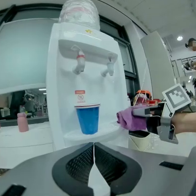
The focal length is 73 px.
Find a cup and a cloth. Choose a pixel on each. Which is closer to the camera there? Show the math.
Cup: at (87, 119), depth ≈ 17.9 cm
Cloth: at (130, 118), depth ≈ 25.7 cm
Comparison: 17.9 < 25.7
Closer: cup
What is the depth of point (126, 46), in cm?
128.0
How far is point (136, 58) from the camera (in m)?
1.243
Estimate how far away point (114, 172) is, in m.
0.062
